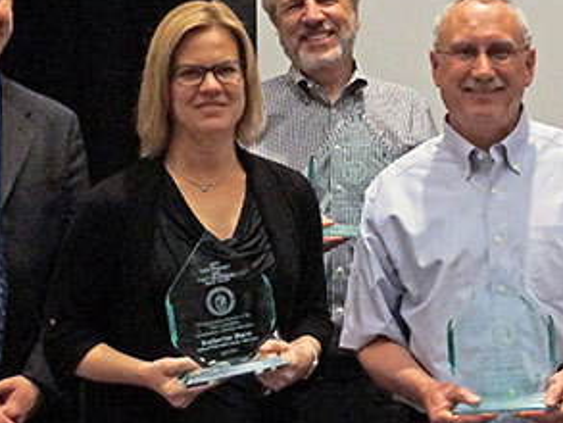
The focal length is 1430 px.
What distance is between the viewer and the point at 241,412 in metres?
2.34

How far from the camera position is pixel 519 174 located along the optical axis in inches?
93.7

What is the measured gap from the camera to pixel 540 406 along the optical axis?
2143 mm

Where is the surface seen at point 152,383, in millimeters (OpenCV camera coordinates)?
(-201, 270, 2257)

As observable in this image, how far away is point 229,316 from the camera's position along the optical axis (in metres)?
2.28

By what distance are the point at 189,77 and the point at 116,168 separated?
6.49 ft

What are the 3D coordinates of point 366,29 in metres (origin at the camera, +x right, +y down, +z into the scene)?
(0.23, -0.48, 3.82)

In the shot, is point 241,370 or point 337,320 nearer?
point 241,370

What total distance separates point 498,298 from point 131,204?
62cm

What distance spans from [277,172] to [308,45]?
1.48 ft

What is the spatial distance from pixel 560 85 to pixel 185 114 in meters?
1.69

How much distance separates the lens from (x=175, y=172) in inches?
95.5

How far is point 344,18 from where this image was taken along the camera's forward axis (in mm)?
2842

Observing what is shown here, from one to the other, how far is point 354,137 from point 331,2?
0.29 m

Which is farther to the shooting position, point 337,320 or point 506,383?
point 337,320

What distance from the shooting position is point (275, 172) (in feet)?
8.10

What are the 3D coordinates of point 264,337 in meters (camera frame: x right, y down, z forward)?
(-0.03, 0.20, 2.32)

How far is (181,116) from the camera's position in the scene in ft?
7.86

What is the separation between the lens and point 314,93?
288cm

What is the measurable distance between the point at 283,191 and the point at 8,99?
59 cm
